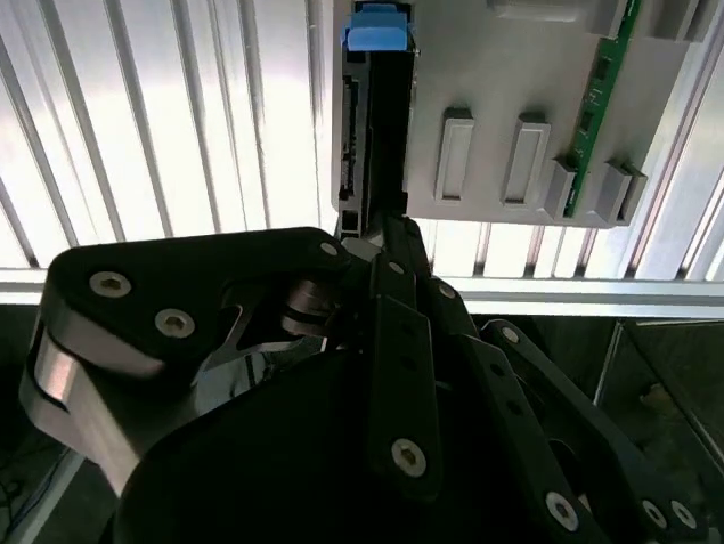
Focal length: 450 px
[request] Which one is farther, camera-wise: the surface at 137,346 or the surface at 601,420?
[reply] the surface at 601,420
[request] Which one is farther, camera-wise: the surface at 384,459 or the surface at 373,161?
[reply] the surface at 373,161
[request] Which one is farther, camera-wise: the surface at 110,321 or the surface at 152,116?
[reply] the surface at 152,116
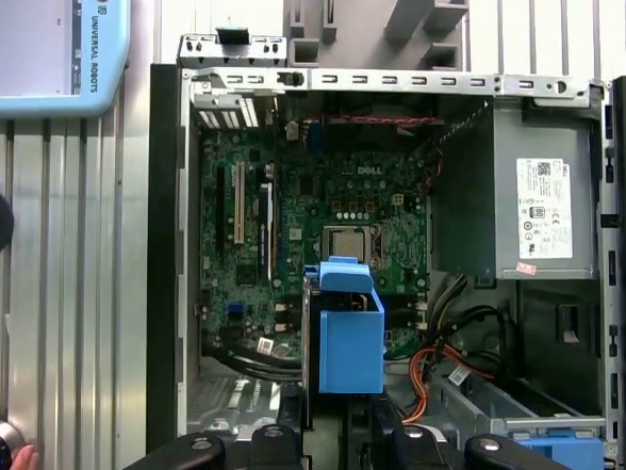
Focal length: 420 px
[request] Which one is farther, camera-wise: the surface at 599,168 or the surface at 39,9?
[reply] the surface at 39,9
[request] Which one is farther, camera-wise: the surface at 616,293 or the surface at 500,59?
[reply] the surface at 500,59
[request] Which one is farther, camera-wise: the surface at 51,36 or the surface at 324,421?
[reply] the surface at 51,36
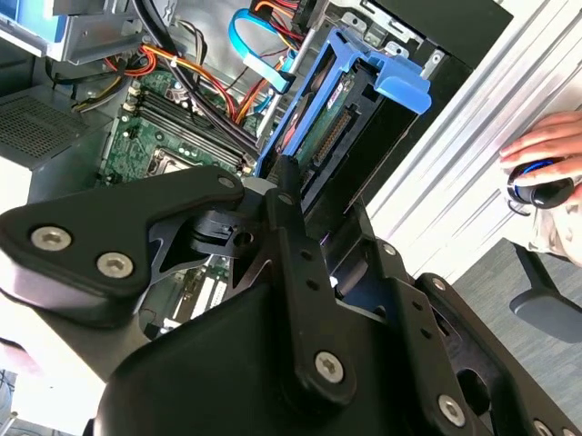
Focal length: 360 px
[request] Which one is farther, camera-wise: the surface at 344,17 or the surface at 453,120?
[reply] the surface at 453,120
[request] Which one is farther, camera-wise: the surface at 516,312 or the surface at 512,35?
[reply] the surface at 516,312
[request] Which one is farther, camera-wise: the surface at 577,162 or the surface at 223,215?
[reply] the surface at 577,162
